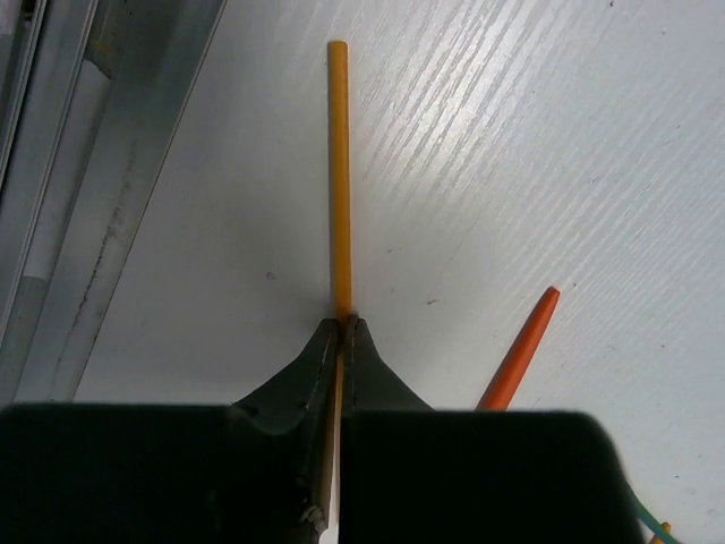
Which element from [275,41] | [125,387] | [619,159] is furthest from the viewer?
[125,387]

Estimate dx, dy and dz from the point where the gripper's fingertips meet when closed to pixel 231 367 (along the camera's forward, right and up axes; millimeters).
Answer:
(3, -39, -14)

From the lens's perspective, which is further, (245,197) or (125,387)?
(125,387)

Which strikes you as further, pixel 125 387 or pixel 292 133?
pixel 125 387

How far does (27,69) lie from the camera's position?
0.358ft

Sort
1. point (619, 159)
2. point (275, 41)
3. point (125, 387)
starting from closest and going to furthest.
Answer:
point (275, 41), point (619, 159), point (125, 387)

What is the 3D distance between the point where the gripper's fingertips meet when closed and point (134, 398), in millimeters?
79

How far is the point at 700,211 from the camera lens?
0.142 meters

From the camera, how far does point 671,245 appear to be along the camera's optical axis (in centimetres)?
14.6

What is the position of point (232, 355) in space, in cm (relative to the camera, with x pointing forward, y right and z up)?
(15.1, -4.4, -2.6)

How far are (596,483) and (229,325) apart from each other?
13.0cm

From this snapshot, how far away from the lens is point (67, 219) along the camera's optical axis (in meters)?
0.126

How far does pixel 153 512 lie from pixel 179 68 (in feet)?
0.371

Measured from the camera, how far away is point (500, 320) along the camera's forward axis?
0.504 feet

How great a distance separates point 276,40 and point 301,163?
3.1 cm

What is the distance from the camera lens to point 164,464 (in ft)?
0.102

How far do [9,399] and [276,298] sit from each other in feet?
0.332

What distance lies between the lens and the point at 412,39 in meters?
0.113

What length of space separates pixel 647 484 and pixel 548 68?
18.9cm

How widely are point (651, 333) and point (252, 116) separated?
157mm

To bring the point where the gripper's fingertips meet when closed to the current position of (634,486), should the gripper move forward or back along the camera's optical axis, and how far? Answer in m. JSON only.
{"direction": "forward", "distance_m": 0.051}

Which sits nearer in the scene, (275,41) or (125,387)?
(275,41)

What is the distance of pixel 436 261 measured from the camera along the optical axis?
0.464ft

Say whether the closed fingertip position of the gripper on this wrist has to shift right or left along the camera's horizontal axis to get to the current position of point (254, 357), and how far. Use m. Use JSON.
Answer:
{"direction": "left", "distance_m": 0.031}

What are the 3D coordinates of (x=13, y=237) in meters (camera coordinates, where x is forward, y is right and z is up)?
(0.127, -0.102, 0.012)

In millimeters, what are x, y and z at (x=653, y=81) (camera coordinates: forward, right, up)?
(123, 81, 55)

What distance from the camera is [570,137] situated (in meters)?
0.128
